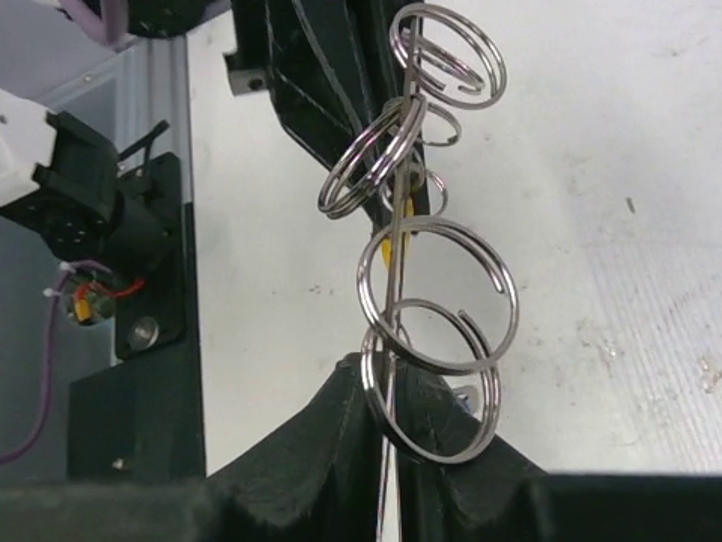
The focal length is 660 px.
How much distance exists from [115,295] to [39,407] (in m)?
0.121

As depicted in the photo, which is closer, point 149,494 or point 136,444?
point 149,494

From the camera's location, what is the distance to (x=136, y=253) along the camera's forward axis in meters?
0.560

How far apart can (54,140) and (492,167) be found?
1.049ft

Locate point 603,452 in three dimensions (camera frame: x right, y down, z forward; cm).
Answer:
(14.2, 10.6, 37.1)

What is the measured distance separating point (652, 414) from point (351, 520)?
0.326 metres

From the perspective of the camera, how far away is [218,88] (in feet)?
2.177

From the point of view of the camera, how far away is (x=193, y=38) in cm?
71.7

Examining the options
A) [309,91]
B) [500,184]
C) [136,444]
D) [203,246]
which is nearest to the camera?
[309,91]

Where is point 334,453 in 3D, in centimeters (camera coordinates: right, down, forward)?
(-0.3, 2.4, 8.6)

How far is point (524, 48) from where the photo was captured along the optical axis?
1.696ft

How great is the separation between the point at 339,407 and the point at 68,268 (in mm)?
595

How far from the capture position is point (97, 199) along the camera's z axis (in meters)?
0.499

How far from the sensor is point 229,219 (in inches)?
22.96

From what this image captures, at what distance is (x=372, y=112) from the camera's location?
0.222m

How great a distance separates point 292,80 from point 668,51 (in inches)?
13.13

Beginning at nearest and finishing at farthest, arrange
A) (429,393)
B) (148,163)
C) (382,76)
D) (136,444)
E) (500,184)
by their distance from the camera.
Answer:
1. (429,393)
2. (382,76)
3. (500,184)
4. (136,444)
5. (148,163)

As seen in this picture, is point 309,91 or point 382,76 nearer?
point 382,76

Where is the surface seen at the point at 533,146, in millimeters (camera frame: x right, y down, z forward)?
(127, -91, 477)

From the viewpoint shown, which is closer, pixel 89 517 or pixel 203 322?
pixel 89 517

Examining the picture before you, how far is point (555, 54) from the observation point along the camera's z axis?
50.1 centimetres

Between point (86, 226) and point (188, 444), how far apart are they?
183 millimetres

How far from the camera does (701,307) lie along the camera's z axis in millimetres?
379
